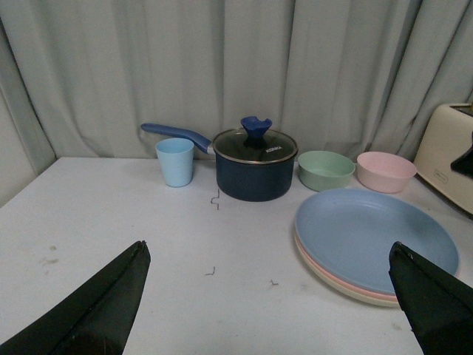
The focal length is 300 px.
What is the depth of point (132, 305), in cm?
8.9
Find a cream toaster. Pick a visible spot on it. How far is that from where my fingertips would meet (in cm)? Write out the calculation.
Where the fingertips would meet: at (262, 244), depth ≈ 10.2 cm
Cream toaster: at (444, 158), depth ≈ 58.7 cm
Ahead = object depth − fingertip depth = 58.7 − 10.2 = 48.5 cm
Right of the fingertips ≈ 40.9 cm
Down from the fingertips ≈ -6.8 cm
Distance = √(ahead² + right² + down²) = √(48.5² + 40.9² + (-6.8)²) = 63.8 cm
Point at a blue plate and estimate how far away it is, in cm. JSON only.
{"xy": [349, 228], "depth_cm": 49.2}
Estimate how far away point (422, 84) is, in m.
0.60
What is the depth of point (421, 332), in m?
0.09
